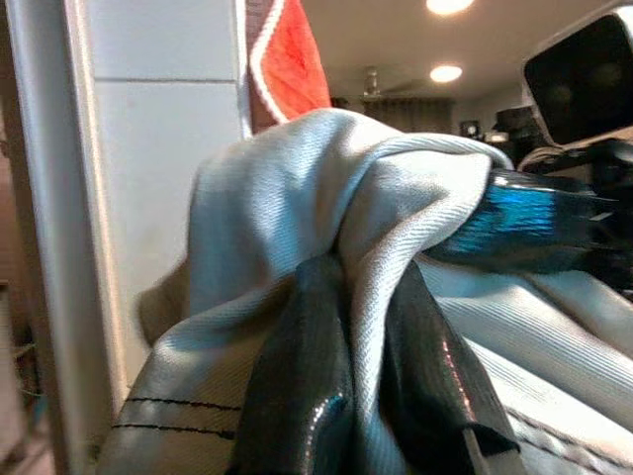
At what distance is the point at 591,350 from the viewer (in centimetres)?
9.2

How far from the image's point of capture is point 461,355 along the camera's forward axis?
2.46 inches

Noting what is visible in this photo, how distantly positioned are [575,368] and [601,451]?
1.8 cm

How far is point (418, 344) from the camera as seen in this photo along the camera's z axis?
2.44 inches

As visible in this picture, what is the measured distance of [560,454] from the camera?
0.249 feet

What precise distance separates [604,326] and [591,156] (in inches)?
2.29

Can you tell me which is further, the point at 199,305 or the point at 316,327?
the point at 199,305

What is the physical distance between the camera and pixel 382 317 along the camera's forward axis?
0.07m

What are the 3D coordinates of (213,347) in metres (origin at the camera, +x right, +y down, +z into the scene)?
(-0.024, 0.025, 0.092)

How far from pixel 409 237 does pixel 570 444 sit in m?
0.05

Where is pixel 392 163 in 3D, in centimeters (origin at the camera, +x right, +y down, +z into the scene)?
(1.6, -1.6, 9.1)

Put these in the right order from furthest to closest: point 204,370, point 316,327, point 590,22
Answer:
point 590,22, point 204,370, point 316,327

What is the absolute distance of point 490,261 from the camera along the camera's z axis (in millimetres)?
98

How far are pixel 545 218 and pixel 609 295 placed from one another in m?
0.04

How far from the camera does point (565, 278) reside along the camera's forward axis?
0.354 feet

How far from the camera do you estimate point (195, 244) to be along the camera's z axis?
0.11 metres

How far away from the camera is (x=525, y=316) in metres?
0.10

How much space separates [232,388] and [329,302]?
0.104 ft

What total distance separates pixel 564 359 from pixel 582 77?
107 mm

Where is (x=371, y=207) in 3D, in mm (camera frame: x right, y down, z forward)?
(11, -6, 87)

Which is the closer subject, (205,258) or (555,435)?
(555,435)

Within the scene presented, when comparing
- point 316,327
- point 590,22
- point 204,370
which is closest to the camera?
point 316,327

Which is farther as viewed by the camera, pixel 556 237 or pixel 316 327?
pixel 556 237
